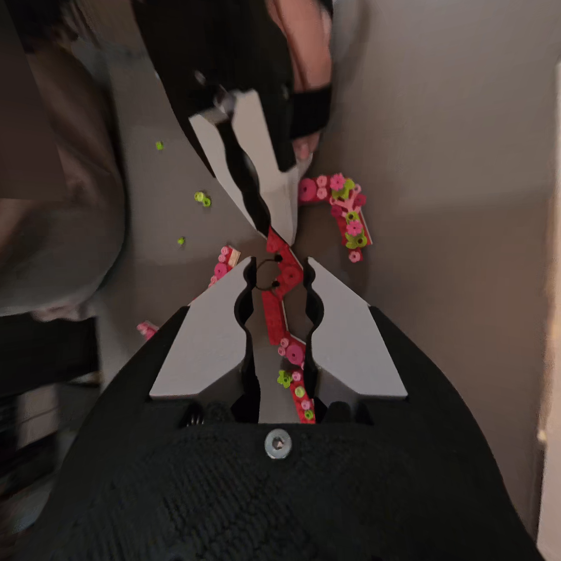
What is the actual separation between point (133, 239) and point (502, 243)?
14.61 inches

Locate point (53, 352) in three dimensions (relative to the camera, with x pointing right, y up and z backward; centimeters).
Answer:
(-56.9, -18.1, -58.9)

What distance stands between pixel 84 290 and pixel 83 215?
120mm

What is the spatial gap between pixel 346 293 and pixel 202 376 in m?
0.07

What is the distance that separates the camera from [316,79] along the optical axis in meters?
0.13

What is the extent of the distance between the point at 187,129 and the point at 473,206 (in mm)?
192

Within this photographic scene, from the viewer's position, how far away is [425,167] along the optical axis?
0.502 ft

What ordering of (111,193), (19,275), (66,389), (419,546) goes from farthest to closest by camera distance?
(66,389)
(111,193)
(19,275)
(419,546)

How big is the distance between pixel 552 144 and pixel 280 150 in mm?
145

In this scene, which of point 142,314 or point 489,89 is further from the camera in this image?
point 142,314

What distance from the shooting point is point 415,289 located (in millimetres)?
162

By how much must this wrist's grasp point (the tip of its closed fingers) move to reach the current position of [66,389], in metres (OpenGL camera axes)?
(-0.420, -0.228, -0.309)

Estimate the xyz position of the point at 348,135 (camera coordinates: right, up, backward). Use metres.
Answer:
(0.050, 0.107, -0.174)

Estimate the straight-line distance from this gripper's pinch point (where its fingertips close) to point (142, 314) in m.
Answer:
0.25

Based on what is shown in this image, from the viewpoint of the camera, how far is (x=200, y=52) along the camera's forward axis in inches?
4.52

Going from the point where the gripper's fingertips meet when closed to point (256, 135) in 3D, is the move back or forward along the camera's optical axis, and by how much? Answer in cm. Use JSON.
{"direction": "back", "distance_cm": 2.3}

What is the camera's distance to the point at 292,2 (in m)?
0.11

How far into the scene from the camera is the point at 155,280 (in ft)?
0.97

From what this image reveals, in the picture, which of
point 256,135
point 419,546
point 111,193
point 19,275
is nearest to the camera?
point 419,546

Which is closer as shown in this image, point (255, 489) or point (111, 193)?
point (255, 489)

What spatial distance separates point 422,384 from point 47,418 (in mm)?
3081

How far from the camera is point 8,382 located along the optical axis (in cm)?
52.9

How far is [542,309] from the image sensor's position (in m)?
0.13

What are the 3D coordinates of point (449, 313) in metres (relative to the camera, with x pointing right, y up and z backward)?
(0.110, -0.021, -0.153)

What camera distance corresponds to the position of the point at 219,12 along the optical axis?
9.9cm

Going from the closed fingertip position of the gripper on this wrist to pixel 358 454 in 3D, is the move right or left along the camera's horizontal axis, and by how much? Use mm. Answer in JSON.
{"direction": "right", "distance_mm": 16}
